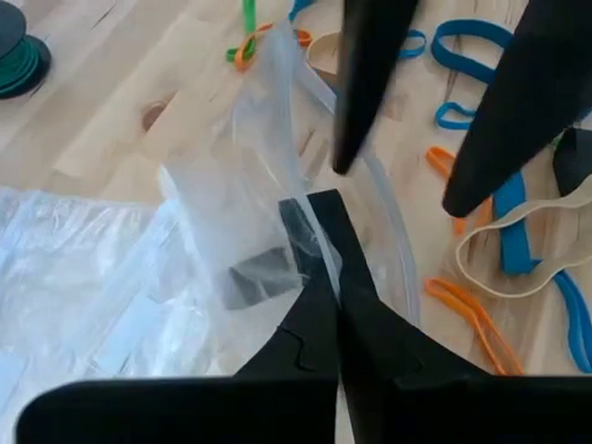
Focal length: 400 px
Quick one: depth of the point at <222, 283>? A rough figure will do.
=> The depth is 25 centimetres.
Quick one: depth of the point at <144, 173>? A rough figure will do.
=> The depth is 29 centimetres.
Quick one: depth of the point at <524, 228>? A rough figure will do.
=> The depth is 26 centimetres.
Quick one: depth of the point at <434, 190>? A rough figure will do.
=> The depth is 29 centimetres.
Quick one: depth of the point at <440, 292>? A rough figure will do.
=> The depth is 26 centimetres.
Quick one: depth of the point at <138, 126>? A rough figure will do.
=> The depth is 30 centimetres.
